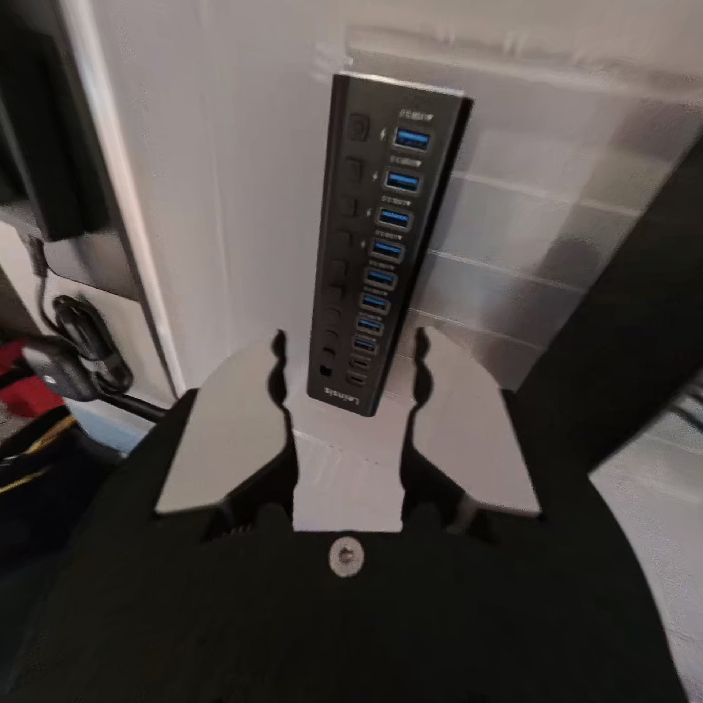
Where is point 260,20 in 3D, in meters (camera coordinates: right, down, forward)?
(-0.037, -0.137, 0.122)

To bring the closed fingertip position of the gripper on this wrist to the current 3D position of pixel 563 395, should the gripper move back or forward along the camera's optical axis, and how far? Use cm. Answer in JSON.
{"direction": "back", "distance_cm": 2.3}

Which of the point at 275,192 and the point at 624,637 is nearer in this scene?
the point at 624,637

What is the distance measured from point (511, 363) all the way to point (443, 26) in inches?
6.02

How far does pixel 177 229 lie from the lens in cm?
19.2

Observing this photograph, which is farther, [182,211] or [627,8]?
[182,211]

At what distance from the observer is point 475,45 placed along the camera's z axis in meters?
0.107

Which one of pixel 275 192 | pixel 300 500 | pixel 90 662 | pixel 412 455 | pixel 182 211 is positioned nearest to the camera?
pixel 90 662

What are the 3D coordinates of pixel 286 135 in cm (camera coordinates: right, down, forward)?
(-3.1, -10.4, 14.2)

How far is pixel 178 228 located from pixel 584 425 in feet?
0.783

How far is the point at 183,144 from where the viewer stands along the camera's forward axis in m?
0.159

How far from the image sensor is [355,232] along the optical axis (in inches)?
5.15

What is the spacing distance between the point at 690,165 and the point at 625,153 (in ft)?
0.065

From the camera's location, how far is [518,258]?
141 mm

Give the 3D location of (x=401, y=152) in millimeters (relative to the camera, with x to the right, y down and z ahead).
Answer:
(19, -74, 110)

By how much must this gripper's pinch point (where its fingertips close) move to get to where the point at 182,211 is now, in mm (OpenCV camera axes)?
(-104, -77, 40)

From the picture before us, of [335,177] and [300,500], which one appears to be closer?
[335,177]

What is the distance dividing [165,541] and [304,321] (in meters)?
0.156

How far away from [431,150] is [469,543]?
12.1 cm

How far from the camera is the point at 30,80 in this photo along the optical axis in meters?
0.154

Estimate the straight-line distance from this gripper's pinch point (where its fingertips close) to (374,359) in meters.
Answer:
0.030

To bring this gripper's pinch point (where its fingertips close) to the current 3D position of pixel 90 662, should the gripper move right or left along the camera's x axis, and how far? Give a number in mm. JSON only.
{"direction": "left", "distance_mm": 33}

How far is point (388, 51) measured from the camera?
0.115 m

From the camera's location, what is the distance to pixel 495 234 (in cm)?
13.8

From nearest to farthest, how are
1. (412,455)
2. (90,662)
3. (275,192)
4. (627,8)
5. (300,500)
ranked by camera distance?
(90,662), (412,455), (627,8), (275,192), (300,500)

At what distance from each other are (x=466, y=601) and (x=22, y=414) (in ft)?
8.733

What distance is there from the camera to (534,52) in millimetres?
104
